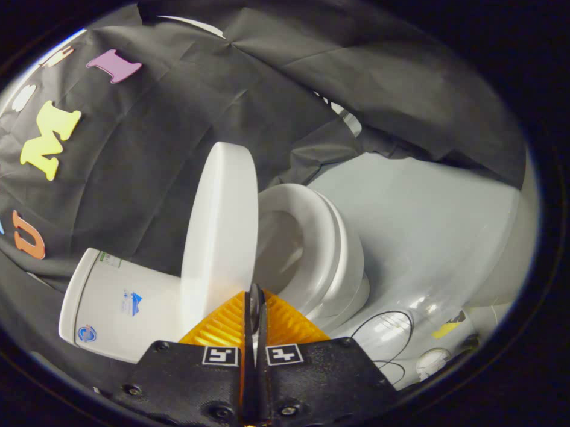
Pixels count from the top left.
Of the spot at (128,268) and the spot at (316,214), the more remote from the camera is the spot at (128,268).
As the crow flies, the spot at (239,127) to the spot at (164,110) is 378mm.
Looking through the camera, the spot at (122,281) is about 347mm away.
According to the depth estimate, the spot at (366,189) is 819mm from the camera.
